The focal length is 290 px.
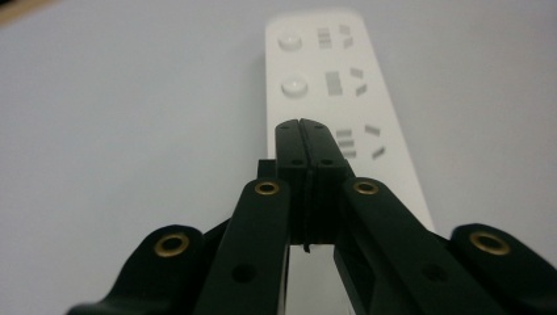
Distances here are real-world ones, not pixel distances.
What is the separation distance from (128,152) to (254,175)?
0.303 feet

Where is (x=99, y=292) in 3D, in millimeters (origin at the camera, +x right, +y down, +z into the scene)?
(-92, 69, 145)

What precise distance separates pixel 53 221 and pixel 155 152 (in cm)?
7.1

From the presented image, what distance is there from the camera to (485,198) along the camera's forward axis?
0.150 meters

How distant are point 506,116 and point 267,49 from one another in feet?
0.524

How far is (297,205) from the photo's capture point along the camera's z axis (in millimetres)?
85

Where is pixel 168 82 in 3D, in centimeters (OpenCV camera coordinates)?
(-9.1, -6.3, 23.4)

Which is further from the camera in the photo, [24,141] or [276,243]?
[24,141]

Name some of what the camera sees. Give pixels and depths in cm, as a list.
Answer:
- power strip [329, 72]: 17.8 cm

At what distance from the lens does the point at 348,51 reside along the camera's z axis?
18.6cm

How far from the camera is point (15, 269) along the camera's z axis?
15.7cm

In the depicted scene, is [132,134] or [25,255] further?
[132,134]

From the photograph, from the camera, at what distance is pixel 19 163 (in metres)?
0.201

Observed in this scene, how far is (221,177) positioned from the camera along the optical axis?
0.579 feet

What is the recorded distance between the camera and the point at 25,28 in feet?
1.019

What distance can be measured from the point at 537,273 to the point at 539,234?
0.116 meters

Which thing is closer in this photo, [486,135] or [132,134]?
[486,135]

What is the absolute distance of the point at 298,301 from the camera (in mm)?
117
